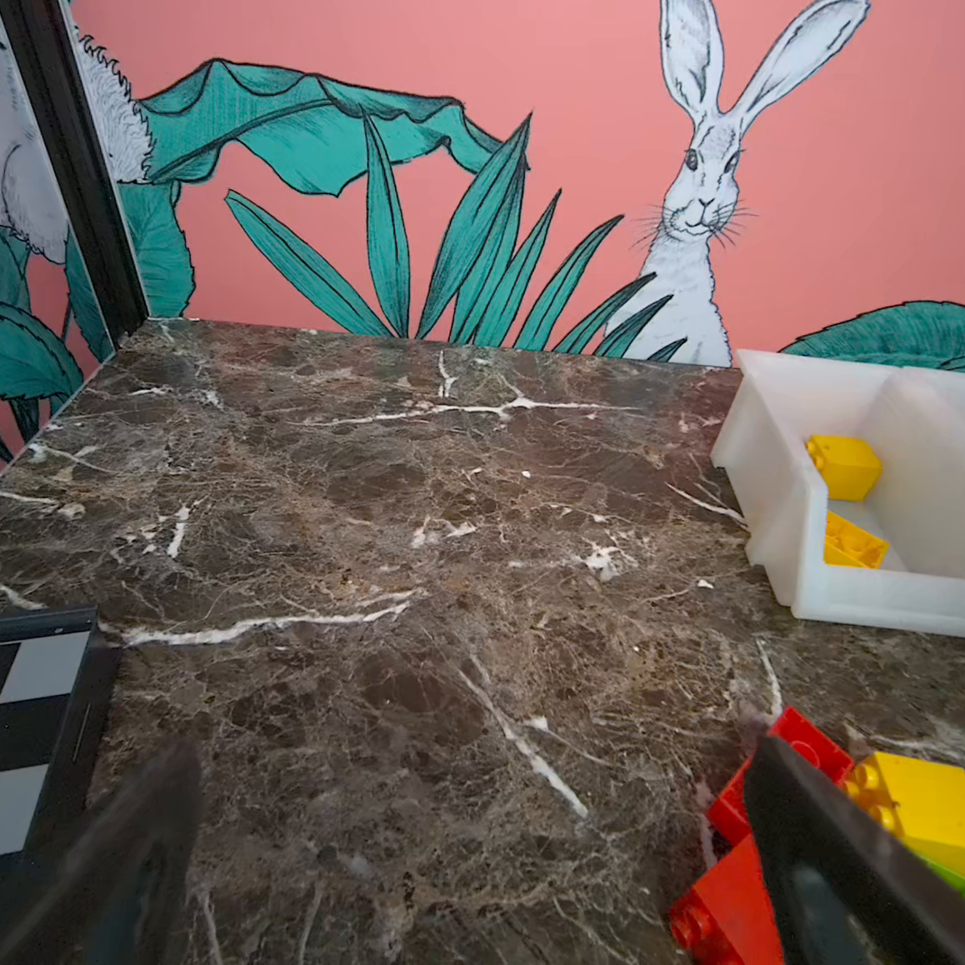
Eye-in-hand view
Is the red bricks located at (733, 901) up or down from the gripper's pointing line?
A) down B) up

A) down

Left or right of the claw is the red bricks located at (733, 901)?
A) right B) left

A) right

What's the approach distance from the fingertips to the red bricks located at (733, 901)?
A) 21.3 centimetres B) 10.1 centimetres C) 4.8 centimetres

C) 4.8 centimetres

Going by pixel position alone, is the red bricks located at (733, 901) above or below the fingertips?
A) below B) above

A) below

